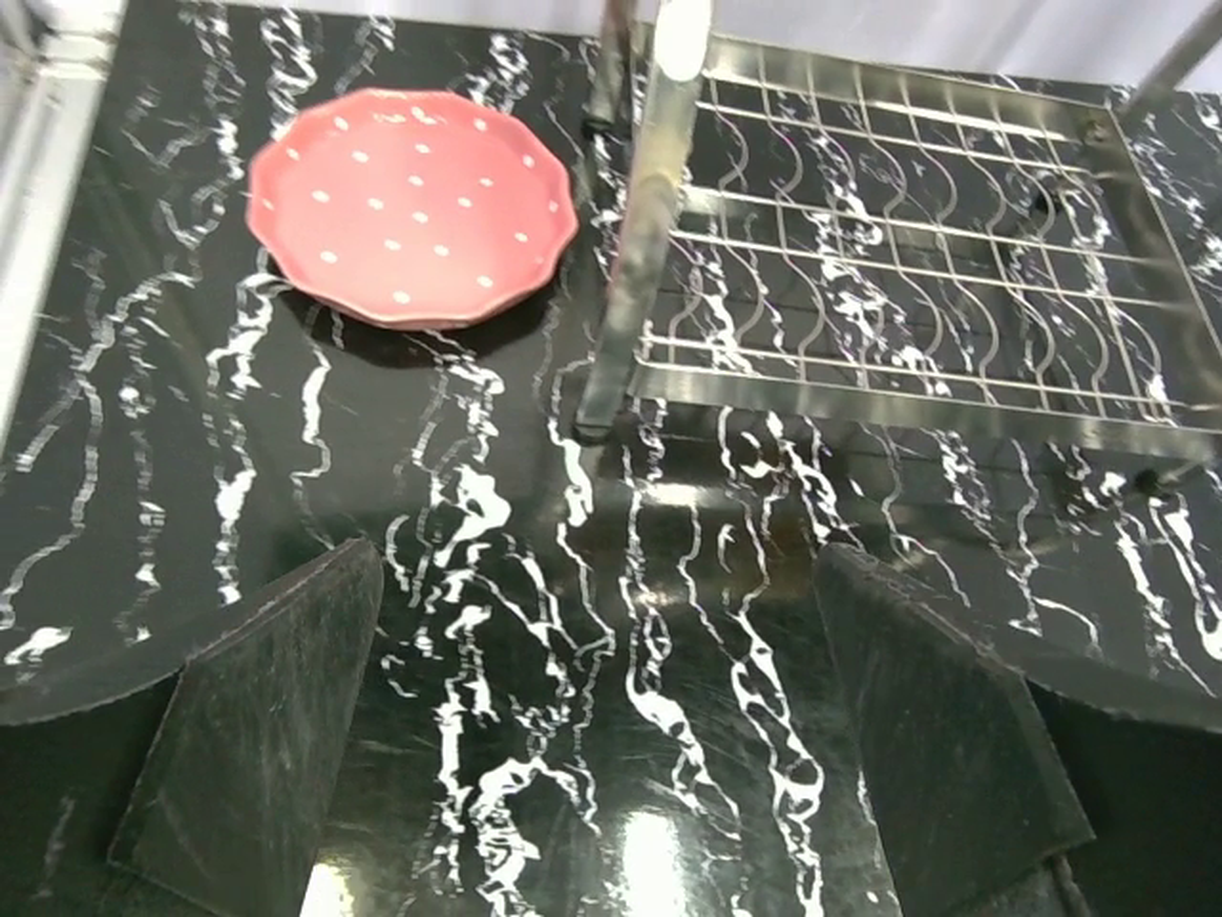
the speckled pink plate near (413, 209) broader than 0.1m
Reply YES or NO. YES
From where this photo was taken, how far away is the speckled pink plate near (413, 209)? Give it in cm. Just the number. 47.2
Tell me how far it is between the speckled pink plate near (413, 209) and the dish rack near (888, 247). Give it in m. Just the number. 0.339
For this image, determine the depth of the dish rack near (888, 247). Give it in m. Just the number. 0.547
